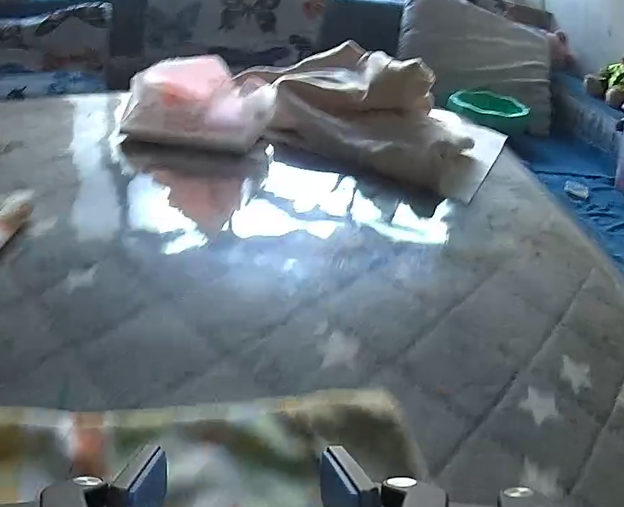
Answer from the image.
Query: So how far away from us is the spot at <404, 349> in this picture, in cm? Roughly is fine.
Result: about 25 cm
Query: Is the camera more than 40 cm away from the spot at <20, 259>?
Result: nope
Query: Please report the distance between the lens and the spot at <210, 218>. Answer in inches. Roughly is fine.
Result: about 13 in
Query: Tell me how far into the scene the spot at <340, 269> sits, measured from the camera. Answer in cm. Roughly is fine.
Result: about 30 cm
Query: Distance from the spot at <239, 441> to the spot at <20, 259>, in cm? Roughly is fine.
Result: about 18 cm
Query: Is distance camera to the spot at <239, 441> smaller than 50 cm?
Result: yep
